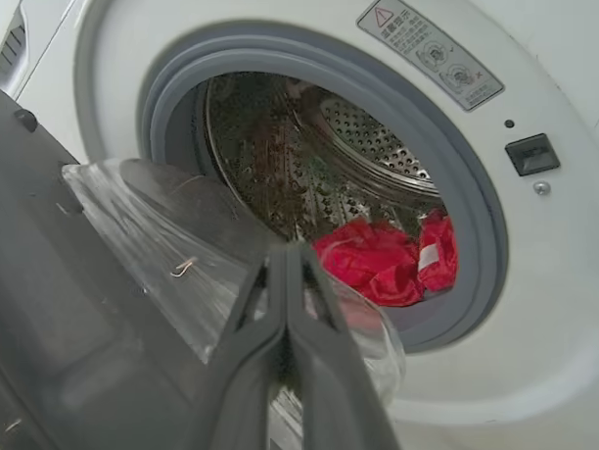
| sensor-to-spot at pixel (502, 420) distance | 44.2 centimeters |
| the spot at pixel (543, 216) distance from lens | 28.8 centimeters |
| larger camera distance the spot at pixel (388, 108) or the spot at pixel (474, 11) | The spot at pixel (388, 108) |
